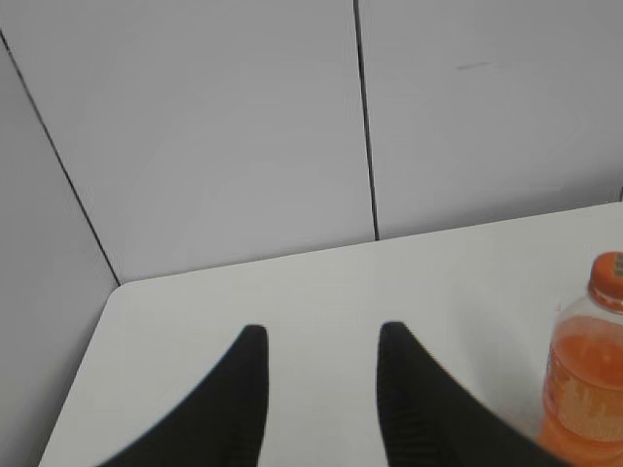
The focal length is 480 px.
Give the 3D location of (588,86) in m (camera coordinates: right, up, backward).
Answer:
(0.360, 0.171, -0.629)

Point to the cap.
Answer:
(607, 278)

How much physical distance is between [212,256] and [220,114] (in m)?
0.223

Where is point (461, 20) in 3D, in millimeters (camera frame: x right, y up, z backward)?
(178, 233, -571)

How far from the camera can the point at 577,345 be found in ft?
0.990

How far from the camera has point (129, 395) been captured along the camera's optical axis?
544mm

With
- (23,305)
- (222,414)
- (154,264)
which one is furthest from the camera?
(154,264)

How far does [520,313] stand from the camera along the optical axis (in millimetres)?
557

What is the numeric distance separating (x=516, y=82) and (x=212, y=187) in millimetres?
421

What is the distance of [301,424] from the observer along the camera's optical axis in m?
0.478

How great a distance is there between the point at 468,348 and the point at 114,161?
1.610ft

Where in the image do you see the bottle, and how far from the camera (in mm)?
(585, 370), 297 mm

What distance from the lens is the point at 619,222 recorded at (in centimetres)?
66.6

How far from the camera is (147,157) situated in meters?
0.628

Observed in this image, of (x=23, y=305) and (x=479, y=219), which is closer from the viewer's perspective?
(x=23, y=305)

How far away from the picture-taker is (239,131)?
0.619 m

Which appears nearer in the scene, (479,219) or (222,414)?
(222,414)

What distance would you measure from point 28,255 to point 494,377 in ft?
1.728

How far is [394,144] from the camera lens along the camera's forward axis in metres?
0.647
